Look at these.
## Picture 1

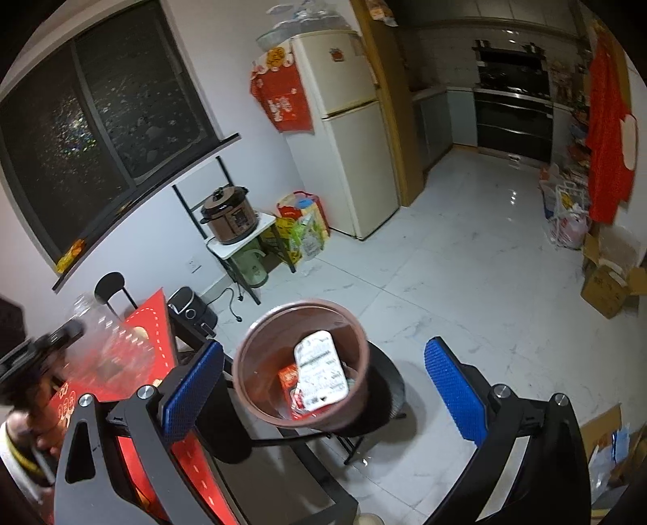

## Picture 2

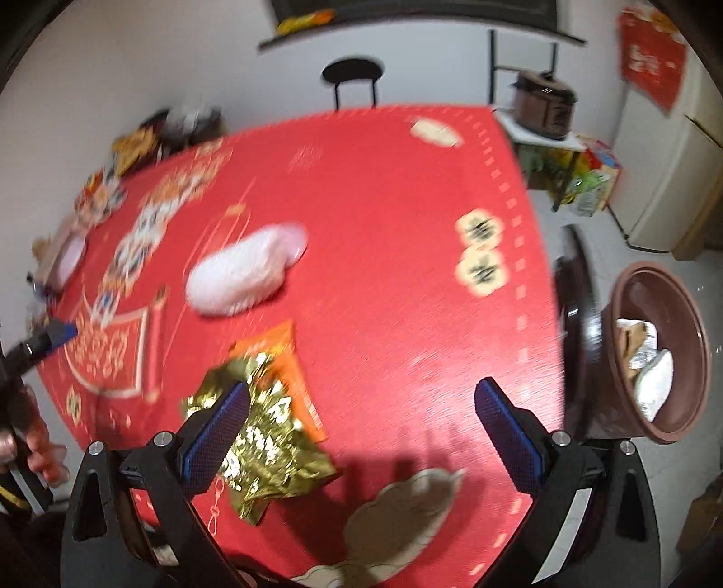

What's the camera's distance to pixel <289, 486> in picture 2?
I'd say 0.178 m.
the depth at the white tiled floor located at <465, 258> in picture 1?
About 1.309 m.
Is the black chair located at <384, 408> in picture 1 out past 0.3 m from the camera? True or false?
true
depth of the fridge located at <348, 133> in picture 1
1.235 m, roughly.
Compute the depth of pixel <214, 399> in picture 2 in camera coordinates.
It's about 0.210 m away.
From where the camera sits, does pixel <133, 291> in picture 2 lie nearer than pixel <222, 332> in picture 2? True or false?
false
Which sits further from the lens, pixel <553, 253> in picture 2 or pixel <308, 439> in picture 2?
It's pixel <553, 253> in picture 2.
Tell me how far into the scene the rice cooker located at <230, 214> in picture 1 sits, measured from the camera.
Maybe 1.199 m.
